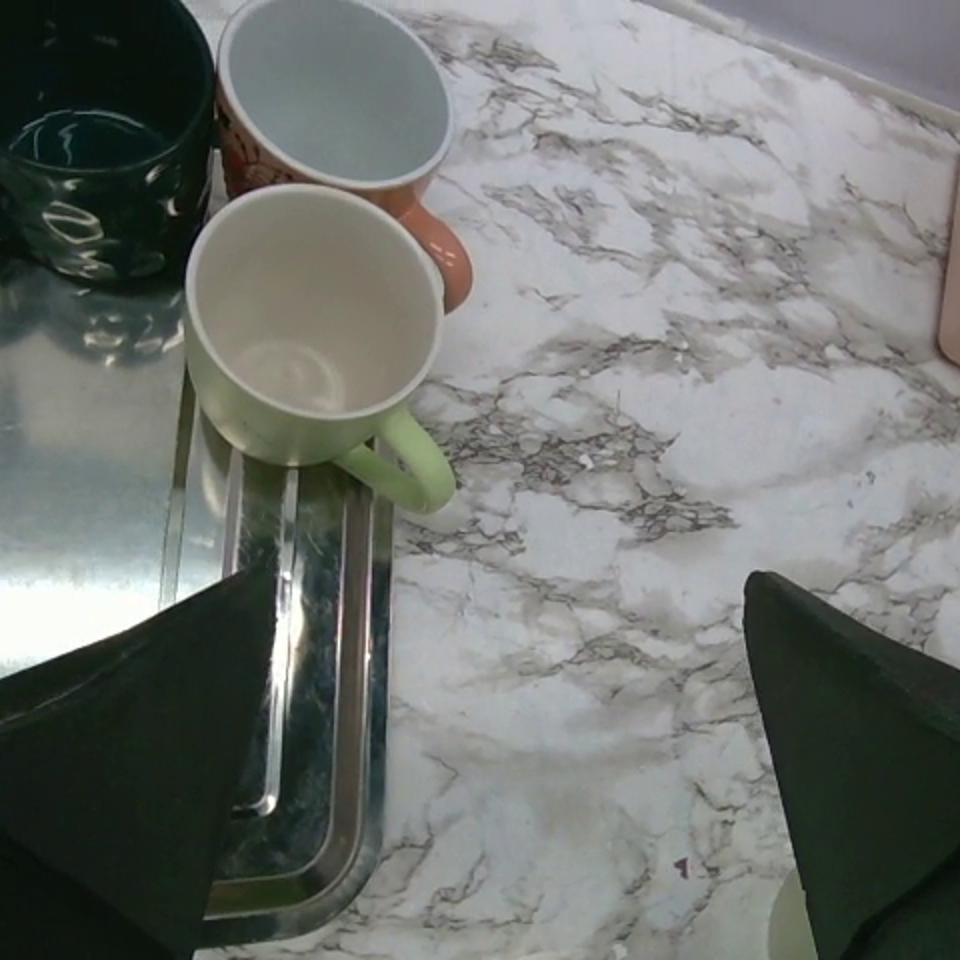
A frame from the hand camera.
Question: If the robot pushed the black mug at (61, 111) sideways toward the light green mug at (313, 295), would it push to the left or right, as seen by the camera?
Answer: right

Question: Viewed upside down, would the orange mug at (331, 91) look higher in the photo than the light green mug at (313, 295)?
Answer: no

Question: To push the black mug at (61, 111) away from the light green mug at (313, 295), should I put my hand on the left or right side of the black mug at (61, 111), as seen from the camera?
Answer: right

